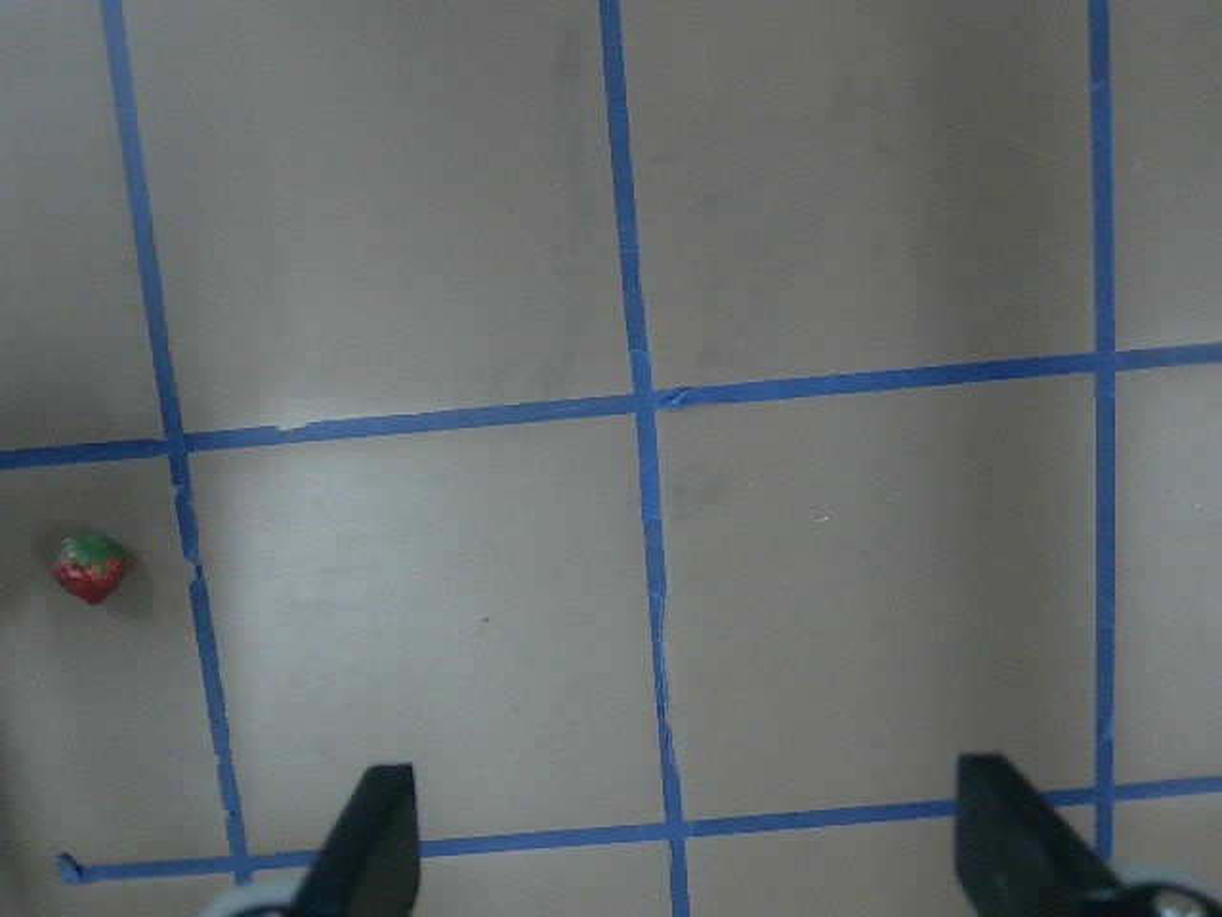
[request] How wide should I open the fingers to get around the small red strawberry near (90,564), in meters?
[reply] 0.032 m
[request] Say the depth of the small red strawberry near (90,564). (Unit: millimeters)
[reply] 441 mm
